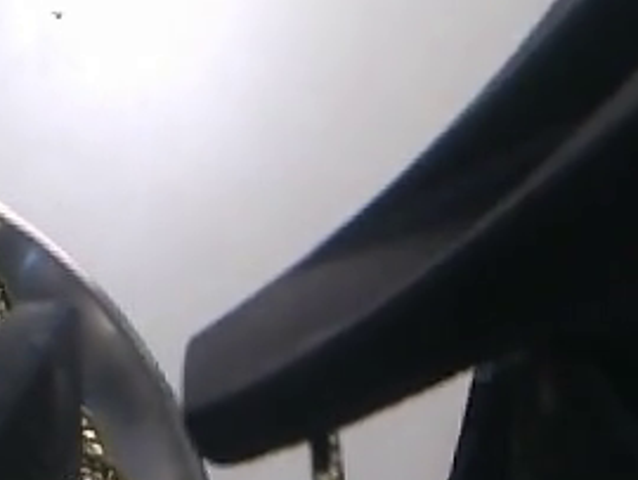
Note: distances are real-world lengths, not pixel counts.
> Tell me how far it is between point x=523, y=275 and point x=43, y=3.
About 29 cm apart.
> distance from point x=86, y=247 to point x=603, y=128?
Just about 25 cm.
> Which is the more distant of point x=86, y=247 and point x=603, y=128?
Farther: point x=86, y=247
> Is point x=43, y=3 or point x=343, y=315 the nearer one?
Point x=343, y=315 is closer to the camera.
> What's the distance to point x=298, y=403 from the camera position?
The camera is 13 cm from point x=298, y=403.
> What's the straight distance from point x=343, y=315 over to point x=558, y=225?
~3 cm
